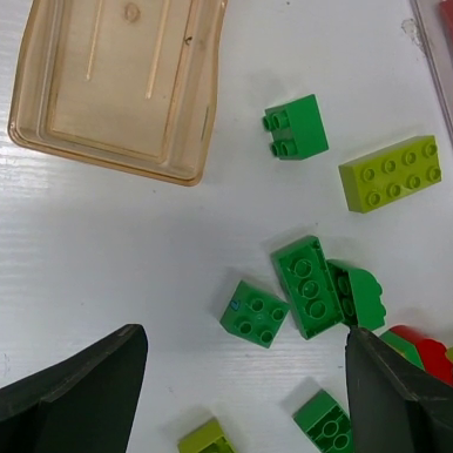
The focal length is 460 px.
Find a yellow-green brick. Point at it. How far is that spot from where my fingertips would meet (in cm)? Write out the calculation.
Where the fingertips would meet: at (235, 337), depth ≈ 14.9 cm
Yellow-green brick: at (399, 170), depth ≈ 29.7 cm
Ahead = object depth - fingertip depth = 29.7 - 14.9 = 14.8 cm
Right of the fingertips ≈ 10.0 cm
Down from the fingertips ≈ -9.1 cm
Straight-line distance = sqrt(ahead^2 + right^2 + down^2) = sqrt(14.8^2 + 10.0^2 + (-9.1)^2) = 20.0 cm
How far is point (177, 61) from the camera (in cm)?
25.2
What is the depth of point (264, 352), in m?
0.318
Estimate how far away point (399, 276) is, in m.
0.340
